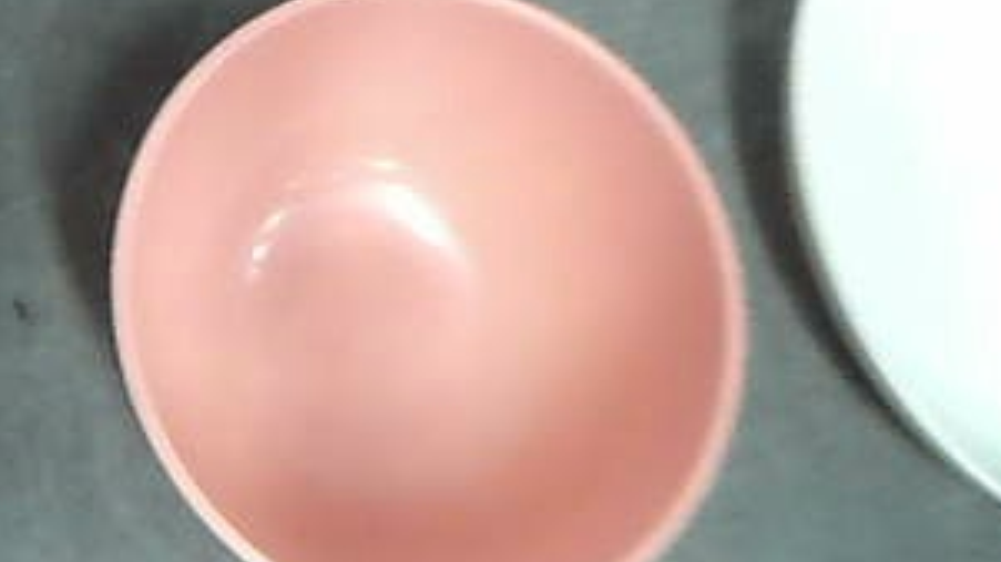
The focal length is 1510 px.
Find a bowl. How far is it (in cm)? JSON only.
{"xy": [430, 300], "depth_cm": 32.7}
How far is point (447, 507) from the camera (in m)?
0.304
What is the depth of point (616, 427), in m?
0.303
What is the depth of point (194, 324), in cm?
29.1
